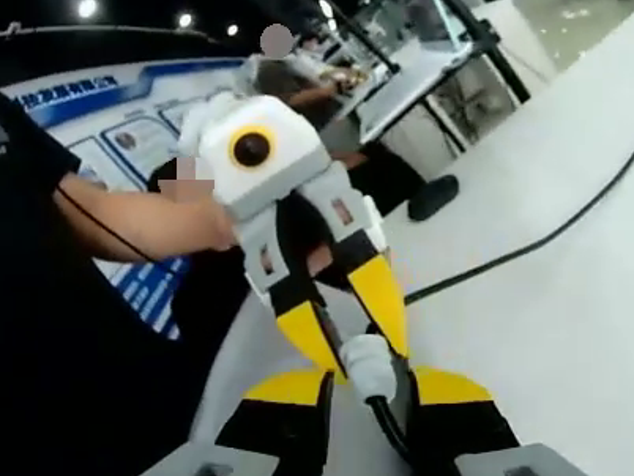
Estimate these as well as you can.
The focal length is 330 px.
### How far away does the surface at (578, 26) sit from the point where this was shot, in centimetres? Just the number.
196.7

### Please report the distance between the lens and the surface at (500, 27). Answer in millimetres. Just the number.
1405

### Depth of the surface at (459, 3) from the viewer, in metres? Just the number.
0.503

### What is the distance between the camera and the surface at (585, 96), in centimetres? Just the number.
35.0

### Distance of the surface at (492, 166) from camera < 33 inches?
yes

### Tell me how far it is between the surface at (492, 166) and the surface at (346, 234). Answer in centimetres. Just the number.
37.5

